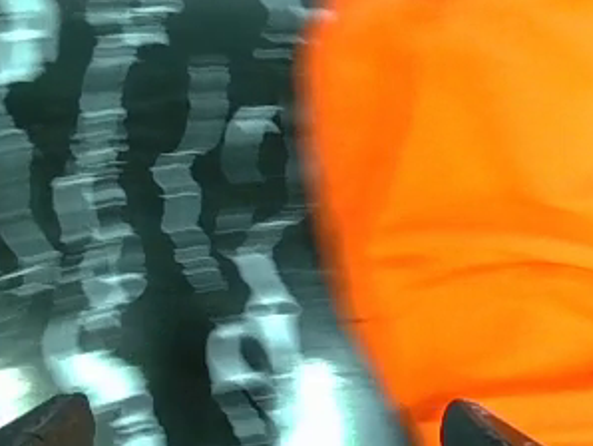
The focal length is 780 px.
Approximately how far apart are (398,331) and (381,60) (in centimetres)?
9.4

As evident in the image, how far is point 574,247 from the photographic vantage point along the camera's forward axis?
272 mm

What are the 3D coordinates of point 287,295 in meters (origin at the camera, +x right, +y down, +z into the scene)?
(-0.003, 0.025, 0.268)

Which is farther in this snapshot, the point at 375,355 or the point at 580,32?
the point at 580,32

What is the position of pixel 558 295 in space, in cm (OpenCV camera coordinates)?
(9.2, 2.6, 27.3)

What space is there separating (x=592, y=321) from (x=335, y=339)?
9.1 cm

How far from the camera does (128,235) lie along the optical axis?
263 mm

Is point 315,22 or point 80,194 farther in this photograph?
point 315,22

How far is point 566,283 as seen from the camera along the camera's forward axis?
0.273 meters

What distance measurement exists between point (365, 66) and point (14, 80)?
119 millimetres

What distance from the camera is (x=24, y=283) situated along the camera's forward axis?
0.255 metres

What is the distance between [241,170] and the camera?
273 millimetres

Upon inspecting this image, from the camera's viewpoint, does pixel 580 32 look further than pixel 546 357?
Yes

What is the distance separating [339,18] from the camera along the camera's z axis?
11.17 inches

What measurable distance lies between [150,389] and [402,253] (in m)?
0.096

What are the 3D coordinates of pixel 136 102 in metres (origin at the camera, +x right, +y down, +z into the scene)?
(-0.055, -0.041, 0.271)

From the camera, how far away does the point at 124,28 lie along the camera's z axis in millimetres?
275

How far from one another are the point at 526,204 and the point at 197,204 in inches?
4.48

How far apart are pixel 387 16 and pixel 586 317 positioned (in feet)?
0.417

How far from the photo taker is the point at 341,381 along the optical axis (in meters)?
0.266

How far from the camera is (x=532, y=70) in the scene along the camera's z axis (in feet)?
0.944
